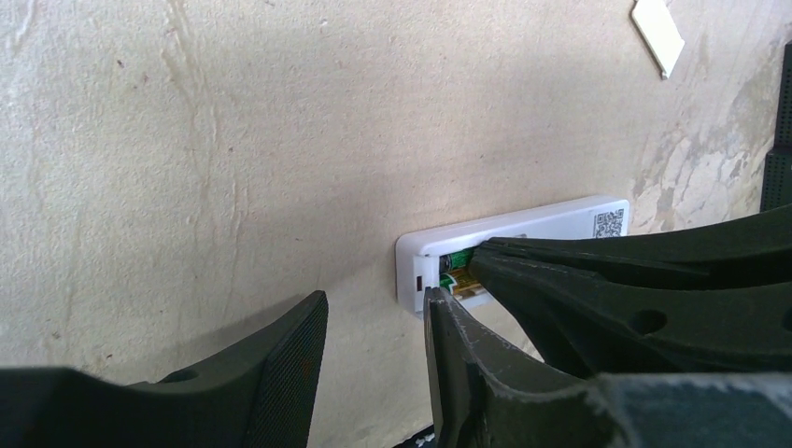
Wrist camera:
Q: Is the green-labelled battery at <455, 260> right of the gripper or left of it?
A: right
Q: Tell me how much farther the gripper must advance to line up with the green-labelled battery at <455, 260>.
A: around 2.2cm
